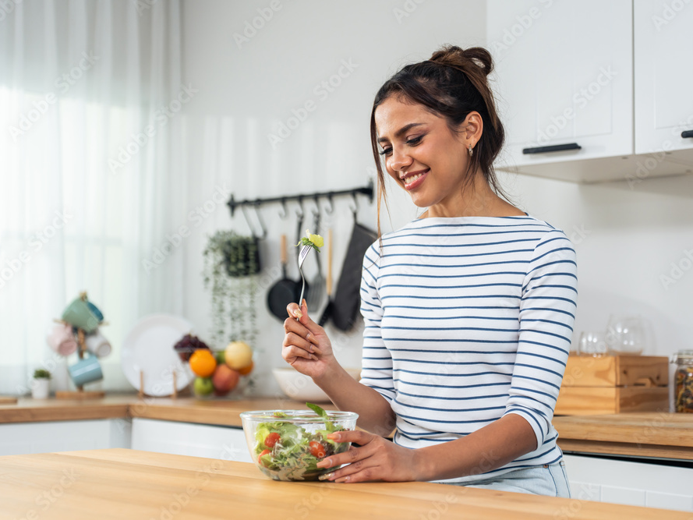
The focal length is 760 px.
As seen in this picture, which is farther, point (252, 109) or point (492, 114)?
point (252, 109)

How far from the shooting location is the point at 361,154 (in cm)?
275

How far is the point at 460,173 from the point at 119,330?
2225 mm

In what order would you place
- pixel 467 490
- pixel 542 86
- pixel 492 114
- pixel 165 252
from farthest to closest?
pixel 165 252 → pixel 542 86 → pixel 492 114 → pixel 467 490

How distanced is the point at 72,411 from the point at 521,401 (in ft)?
5.86

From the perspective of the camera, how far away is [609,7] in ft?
6.30

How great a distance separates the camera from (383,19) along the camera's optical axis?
2.70 meters

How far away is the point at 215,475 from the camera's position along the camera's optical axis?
99 cm

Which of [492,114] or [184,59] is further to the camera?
[184,59]

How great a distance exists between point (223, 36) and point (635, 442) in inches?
95.0

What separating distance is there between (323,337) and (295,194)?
1.92 m

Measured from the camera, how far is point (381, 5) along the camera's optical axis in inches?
107

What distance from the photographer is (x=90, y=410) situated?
247 cm

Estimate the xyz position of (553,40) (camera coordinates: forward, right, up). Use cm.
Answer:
(203, 55, 58)

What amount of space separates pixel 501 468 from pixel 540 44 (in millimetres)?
1323

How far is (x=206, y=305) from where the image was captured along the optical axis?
3.23 meters

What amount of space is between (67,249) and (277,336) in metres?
0.88

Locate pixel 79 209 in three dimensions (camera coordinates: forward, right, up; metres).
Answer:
(3.00, -1.04, 0.20)

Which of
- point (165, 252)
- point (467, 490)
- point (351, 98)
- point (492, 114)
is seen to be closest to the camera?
point (467, 490)

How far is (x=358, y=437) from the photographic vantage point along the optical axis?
94 cm

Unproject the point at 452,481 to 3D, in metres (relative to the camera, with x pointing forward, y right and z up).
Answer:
(1.10, 0.15, -0.32)

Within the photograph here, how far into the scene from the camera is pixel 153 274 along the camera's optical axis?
3.23 meters

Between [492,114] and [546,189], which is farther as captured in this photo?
[546,189]
